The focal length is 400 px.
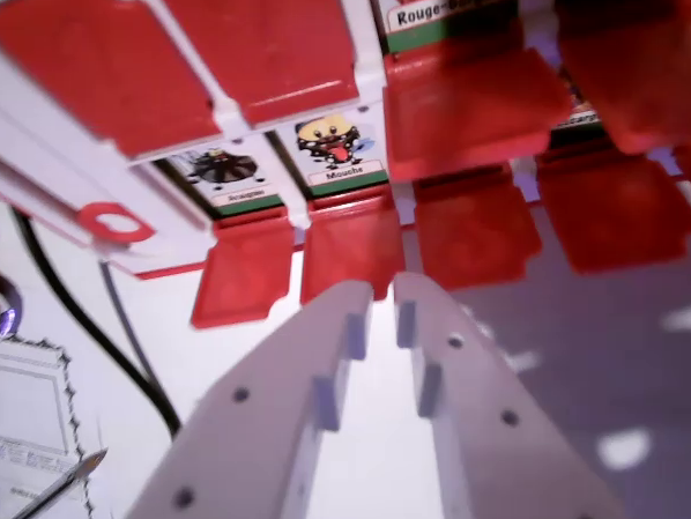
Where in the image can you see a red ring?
(117, 223)

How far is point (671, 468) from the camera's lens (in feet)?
0.455

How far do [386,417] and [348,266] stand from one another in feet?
0.258

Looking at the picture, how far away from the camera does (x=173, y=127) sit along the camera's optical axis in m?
0.085

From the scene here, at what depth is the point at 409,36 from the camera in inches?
3.03

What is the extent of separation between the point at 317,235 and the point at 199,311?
0.038 metres

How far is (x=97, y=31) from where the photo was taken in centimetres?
6.8

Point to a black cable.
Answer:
(82, 316)

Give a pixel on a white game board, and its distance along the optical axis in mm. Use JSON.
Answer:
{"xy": [47, 154], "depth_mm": 93}

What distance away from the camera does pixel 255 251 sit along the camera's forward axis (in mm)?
117

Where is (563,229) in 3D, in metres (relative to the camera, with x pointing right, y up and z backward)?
(0.050, 0.007, -0.092)

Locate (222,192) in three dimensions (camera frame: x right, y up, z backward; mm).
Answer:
(-36, 20, -118)

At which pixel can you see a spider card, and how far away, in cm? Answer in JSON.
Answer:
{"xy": [227, 171], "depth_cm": 11.0}

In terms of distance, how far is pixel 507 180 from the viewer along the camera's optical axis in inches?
4.01

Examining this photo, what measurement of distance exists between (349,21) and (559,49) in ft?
0.123

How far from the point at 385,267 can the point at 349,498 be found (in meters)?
0.120

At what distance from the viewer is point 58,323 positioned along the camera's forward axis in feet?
0.560

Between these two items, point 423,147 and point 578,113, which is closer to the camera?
point 423,147

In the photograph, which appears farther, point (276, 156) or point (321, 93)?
point (276, 156)

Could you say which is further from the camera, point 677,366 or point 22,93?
point 677,366

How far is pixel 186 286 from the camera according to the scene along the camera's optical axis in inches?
6.05
